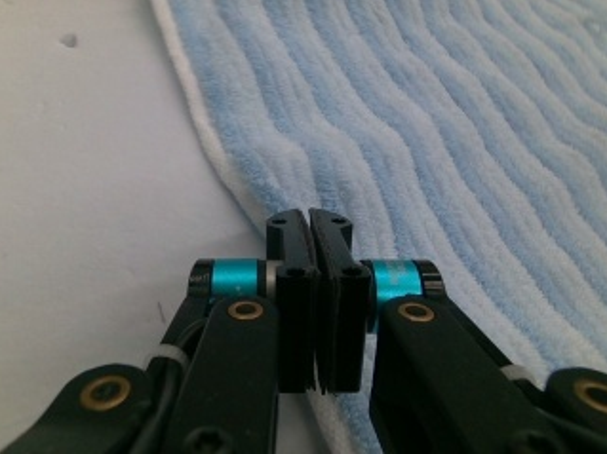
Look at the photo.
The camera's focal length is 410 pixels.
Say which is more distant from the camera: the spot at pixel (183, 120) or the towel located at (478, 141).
My answer is the towel located at (478, 141).

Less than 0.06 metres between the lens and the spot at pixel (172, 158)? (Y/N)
N

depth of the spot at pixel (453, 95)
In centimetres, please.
Depth: 17.6 centimetres.

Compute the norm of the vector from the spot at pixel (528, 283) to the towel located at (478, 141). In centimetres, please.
It comes to 6.2 centimetres.

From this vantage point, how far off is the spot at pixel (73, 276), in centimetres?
It's roughly 9.6 centimetres from the lens.

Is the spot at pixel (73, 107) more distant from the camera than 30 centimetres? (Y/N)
N

